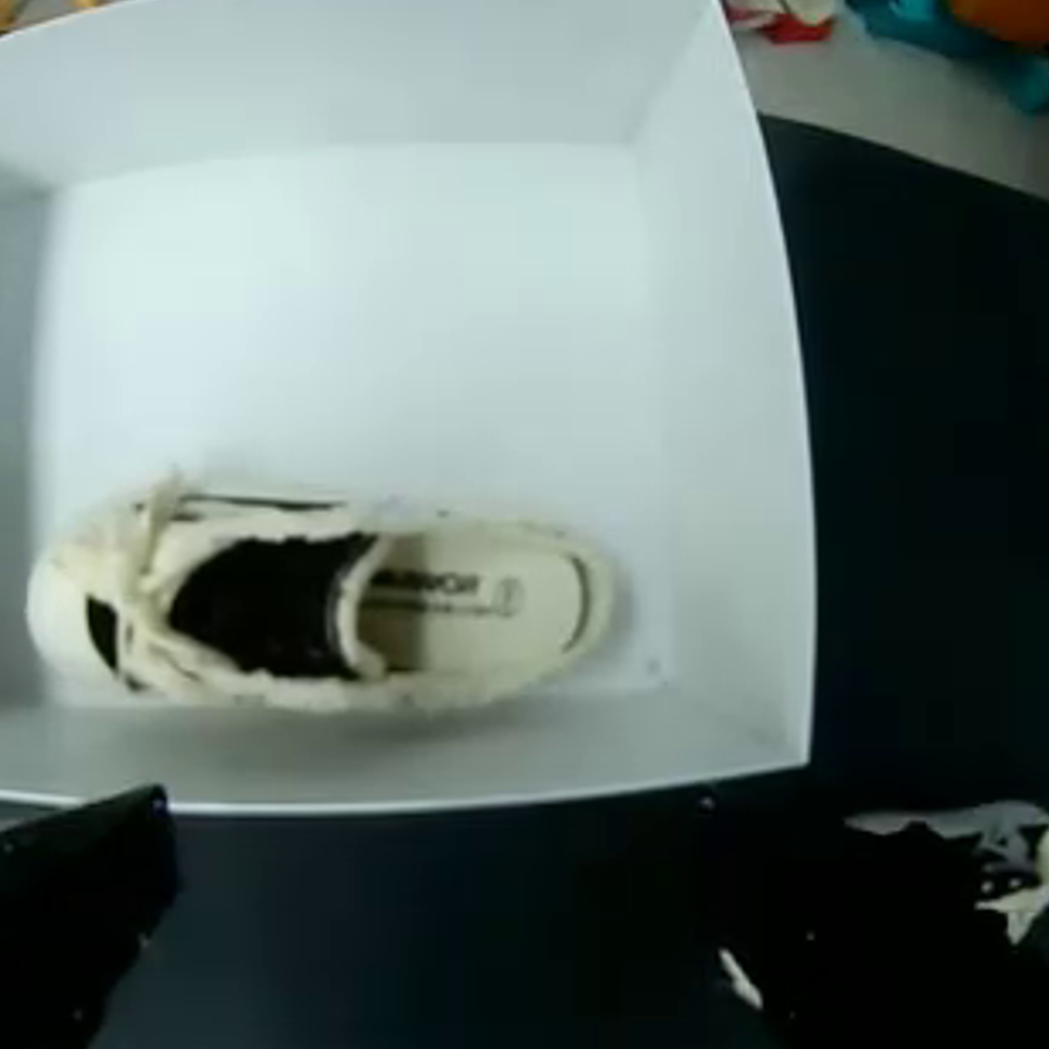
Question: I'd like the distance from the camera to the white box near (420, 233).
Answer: 33.9 cm

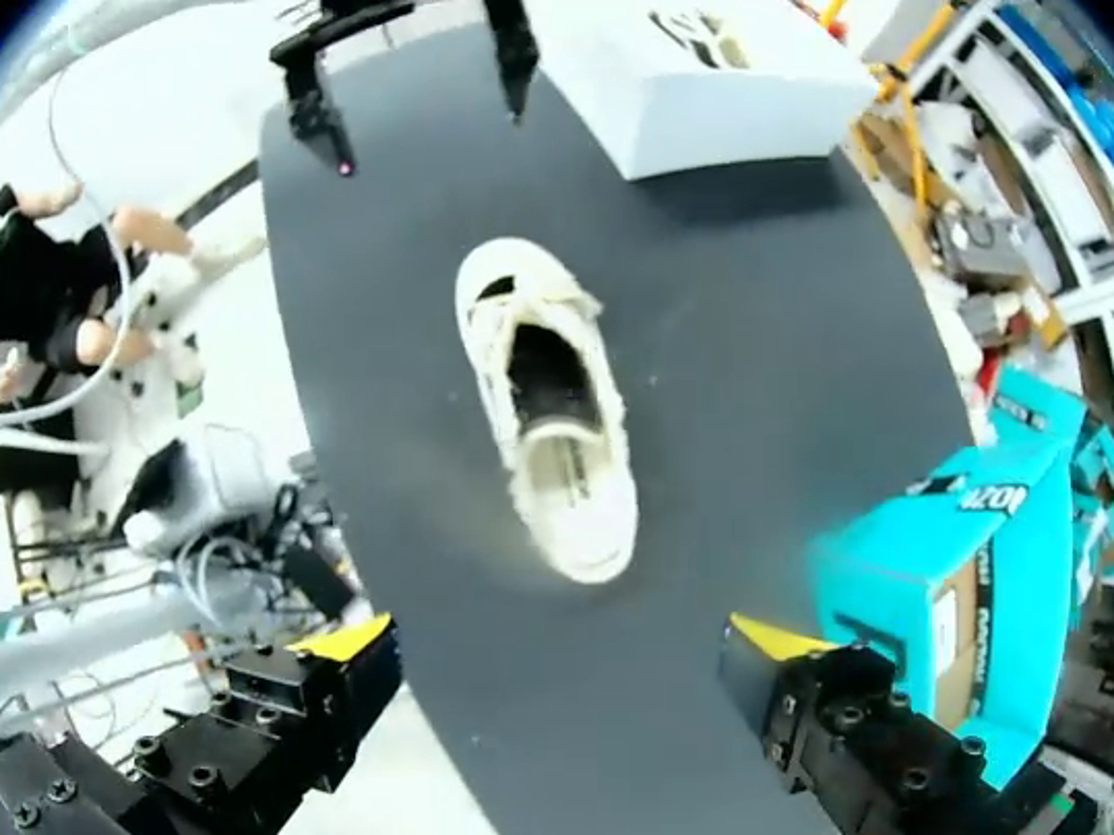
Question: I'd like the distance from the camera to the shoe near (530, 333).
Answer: 28.1 cm

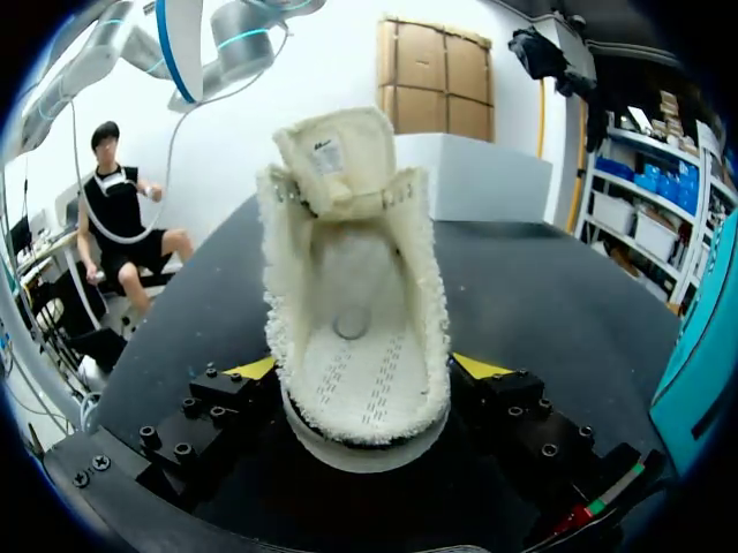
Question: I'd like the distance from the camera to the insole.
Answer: 11.4 cm

